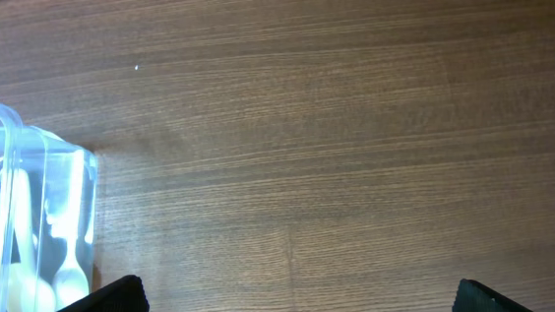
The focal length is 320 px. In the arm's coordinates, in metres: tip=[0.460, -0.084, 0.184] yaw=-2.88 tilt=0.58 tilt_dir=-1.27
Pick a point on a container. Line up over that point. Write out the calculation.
Container: at (40, 167)
Going straight down, the gripper lands at: (306, 247)
Error right in the picture ≈ -0.260 m
Error up in the picture ≈ 0.074 m
Picture right, in the arm's axes = (cos(yaw), sin(yaw)) = (cos(-2.88), sin(-2.88)) = (-0.966, -0.259)
Picture up, in the arm's axes = (-sin(yaw), cos(yaw)) = (0.259, -0.966)
Move = error right × picture right + error up × picture up = -0.260 × (-0.966, -0.259) + 0.074 × (0.259, -0.966) = (0.270, -0.004) m
Target = tip + move = (0.460, -0.084) + (0.270, -0.004) = (0.730, -0.088) m
Length of the move = √(0.270² + (-0.004)²) = 0.270 m
Lined up to begin with (within 0.02 m)? 0.270 ≥ 0.02, so no
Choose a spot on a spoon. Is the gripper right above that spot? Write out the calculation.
Spoon: at (71, 286)
Going straight down, the gripper lands at: (306, 247)
Error right in the picture ≈ -0.216 m
Error up in the picture ≈ -0.037 m
Picture right, in the arm's axes = (cos(yaw), sin(yaw)) = (cos(-2.88), sin(-2.88)) = (-0.966, -0.259)
Picture up, in the arm's axes = (-sin(yaw), cos(yaw)) = (0.259, -0.966)
Move = error right × picture right + error up × picture up = -0.216 × (-0.966, -0.259) + (-0.037) × (0.259, -0.966) = (0.199, 0.092) m
Target = tip + move = (0.460, -0.084) + (0.199, 0.092) = (0.659, 0.008) m
Length of the move = √(0.199² + 0.092²) = 0.219 m
Lined up (within 0.02 m)? 0.219 ≥ 0.02, so no
